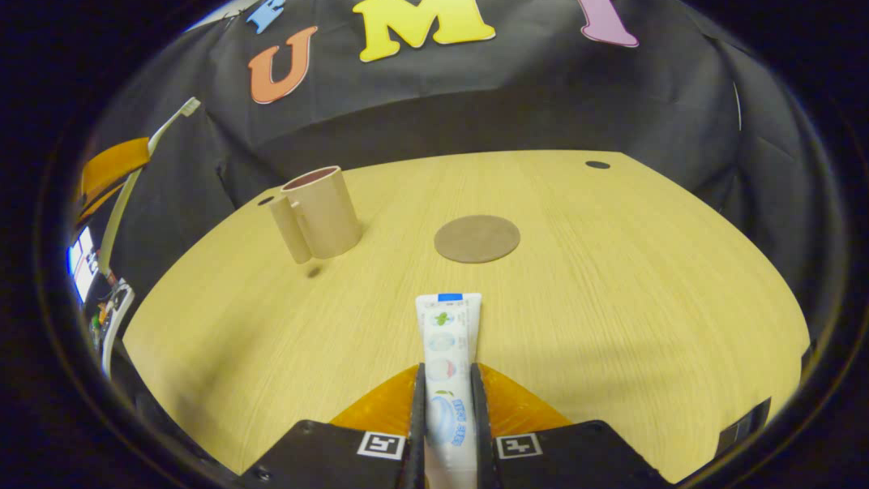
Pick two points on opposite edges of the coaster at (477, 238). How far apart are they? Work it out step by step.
True size ≈ 9.1 cm
Edges: (434, 239), (520, 239)
Size in pixels = 520 - 434 = 86 px
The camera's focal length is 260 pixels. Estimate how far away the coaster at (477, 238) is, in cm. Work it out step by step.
Distance = focal length * true size / size in pixels = 260 * 9.1 / 86 = 27.5 cm
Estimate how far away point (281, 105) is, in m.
0.52
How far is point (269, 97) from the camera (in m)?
0.50
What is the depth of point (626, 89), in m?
0.38
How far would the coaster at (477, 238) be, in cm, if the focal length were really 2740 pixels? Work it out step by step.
Distance = focal length * true size / size in pixels = 2740 * 9.1 / 86 = 289.9 cm
